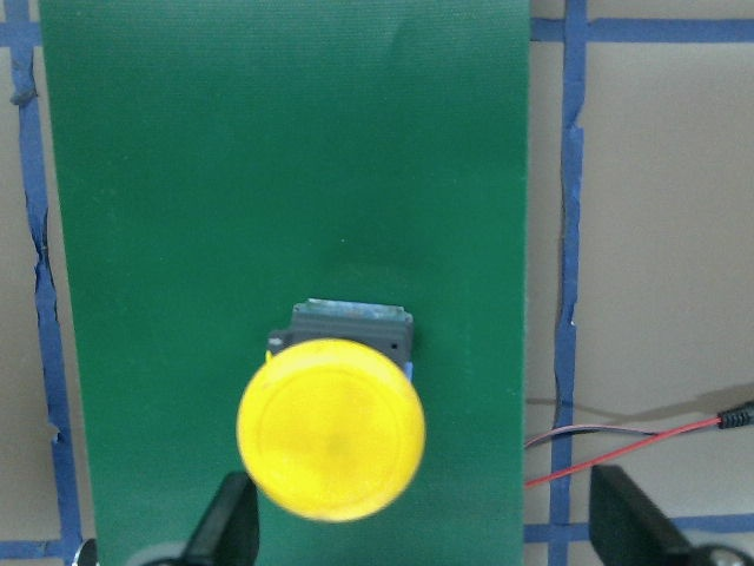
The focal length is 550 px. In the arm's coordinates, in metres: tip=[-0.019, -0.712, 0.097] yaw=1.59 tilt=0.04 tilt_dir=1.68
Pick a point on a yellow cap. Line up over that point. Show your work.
Yellow cap: at (331, 430)
Going straight down, the gripper lands at: (411, 444)
Gap right in the picture ≈ -0.024 m
Gap up in the picture ≈ 0.025 m
Picture right, in the arm's axes = (cos(yaw), sin(yaw)) = (cos(1.59), sin(1.59)) = (-0.019, 1.000)
Picture up, in the arm's axes = (-sin(yaw), cos(yaw)) = (-1.000, -0.019)
Move = gap right · picture right + gap up · picture up = -0.024 · (-0.019, 1.000) + 0.025 · (-1.000, -0.019) = (-0.025, -0.024) m
New position = tip + move = (-0.019, -0.712) + (-0.025, -0.024) = (-0.044, -0.736) m
Distance to move = √((-0.025)² + (-0.024)²) = 0.035 m
Lined up already (within 0.02 m)? 0.035 ≥ 0.02, so no
